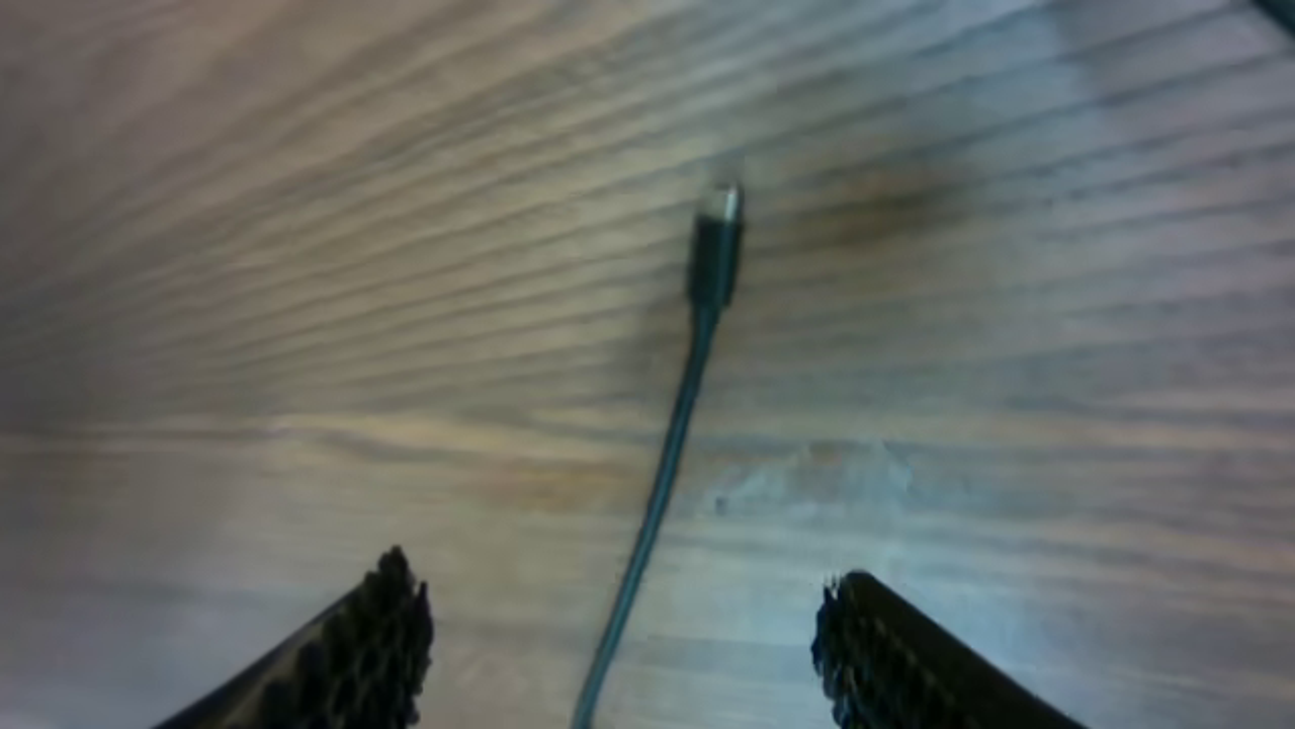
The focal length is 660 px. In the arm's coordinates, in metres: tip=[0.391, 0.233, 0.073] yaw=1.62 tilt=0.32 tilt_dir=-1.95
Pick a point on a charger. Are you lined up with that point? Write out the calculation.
Charger: pixel (664, 470)
Spot straight below the gripper: (733, 413)
Error right in the image ≈ -0.018 m
Error up in the image ≈ -0.018 m
Image right, in the arm's axes = (cos(yaw), sin(yaw)) = (cos(1.62), sin(1.62)) = (-0.049, 0.999)
Image up, in the arm's axes = (-sin(yaw), cos(yaw)) = (-0.999, -0.049)
Move = error right * image right + error up * image up = -0.018 * (-0.049, 0.999) + (-0.018) * (-0.999, -0.049) = (0.019, -0.017) m
Target = tip + move = (0.391, 0.233) + (0.019, -0.017) = (0.410, 0.216) m
Length of the move = sqrt(0.019^2 + (-0.017)^2) = 0.025 m
Lined up (within 0.02 m)? 0.025 >= 0.02, so no
